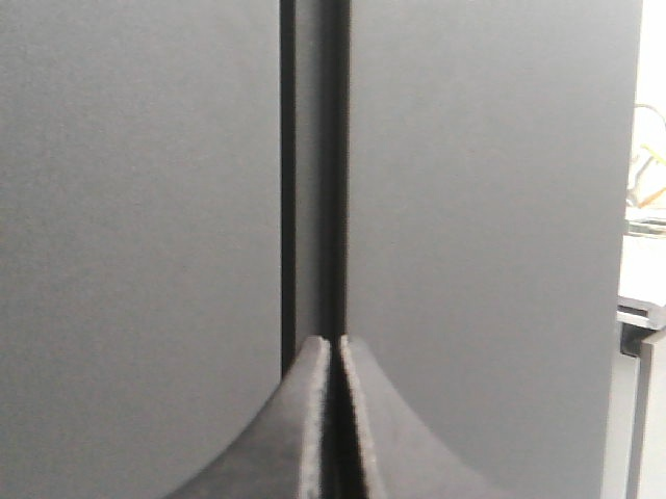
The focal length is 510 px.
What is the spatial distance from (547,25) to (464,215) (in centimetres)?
19.6

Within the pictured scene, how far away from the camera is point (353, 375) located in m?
0.092

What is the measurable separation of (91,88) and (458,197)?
0.291m

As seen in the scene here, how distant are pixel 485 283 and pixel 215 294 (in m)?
0.271

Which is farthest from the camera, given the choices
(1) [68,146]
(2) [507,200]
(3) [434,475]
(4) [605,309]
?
(4) [605,309]

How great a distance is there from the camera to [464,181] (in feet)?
1.429

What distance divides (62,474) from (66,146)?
0.565 feet

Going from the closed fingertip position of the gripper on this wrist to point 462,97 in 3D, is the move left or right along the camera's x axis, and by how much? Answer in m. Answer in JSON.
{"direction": "right", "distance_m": 0.105}

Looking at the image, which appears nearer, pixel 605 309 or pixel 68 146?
pixel 68 146

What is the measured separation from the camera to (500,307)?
49.8 cm

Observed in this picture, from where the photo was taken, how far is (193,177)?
0.950ft

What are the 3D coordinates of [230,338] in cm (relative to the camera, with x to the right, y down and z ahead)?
(-6.4, 6.8, 31.9)

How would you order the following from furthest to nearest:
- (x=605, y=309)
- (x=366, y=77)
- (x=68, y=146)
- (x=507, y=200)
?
(x=605, y=309)
(x=507, y=200)
(x=366, y=77)
(x=68, y=146)

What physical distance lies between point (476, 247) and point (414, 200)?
0.095 meters

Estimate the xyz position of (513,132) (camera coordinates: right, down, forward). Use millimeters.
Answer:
(161, -86, 462)

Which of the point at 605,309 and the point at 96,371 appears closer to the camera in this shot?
the point at 96,371

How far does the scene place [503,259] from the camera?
0.488 metres

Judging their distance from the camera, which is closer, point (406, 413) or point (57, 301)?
point (406, 413)

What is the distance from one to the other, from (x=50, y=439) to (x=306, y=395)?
9.60 inches

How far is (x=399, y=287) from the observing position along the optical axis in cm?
41.0

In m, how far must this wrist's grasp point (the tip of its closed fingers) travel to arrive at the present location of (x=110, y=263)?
0.193

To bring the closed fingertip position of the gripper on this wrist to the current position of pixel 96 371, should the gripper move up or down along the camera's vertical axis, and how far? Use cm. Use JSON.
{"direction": "down", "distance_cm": 4.3}

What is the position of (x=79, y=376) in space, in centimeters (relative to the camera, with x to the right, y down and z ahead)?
(-13.3, 7.7, 27.1)

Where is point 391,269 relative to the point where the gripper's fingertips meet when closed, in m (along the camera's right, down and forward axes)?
(0.046, -0.001, 0.285)

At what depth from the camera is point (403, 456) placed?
69 millimetres

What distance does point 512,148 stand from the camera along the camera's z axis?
46.6 cm

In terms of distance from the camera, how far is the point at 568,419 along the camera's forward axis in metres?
0.631
